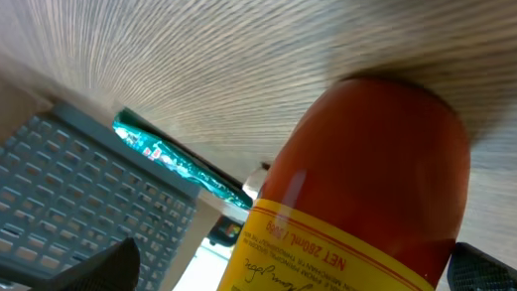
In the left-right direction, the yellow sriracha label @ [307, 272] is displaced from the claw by 0.4 cm right.
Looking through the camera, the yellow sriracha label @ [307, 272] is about 8.0 cm away.
